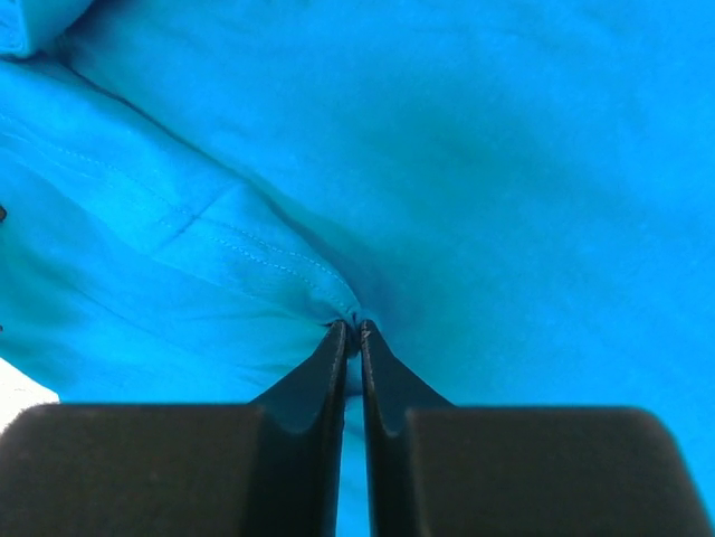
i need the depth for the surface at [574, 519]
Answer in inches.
1.1
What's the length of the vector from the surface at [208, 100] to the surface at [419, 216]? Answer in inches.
3.6
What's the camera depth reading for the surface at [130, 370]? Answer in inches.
8.3
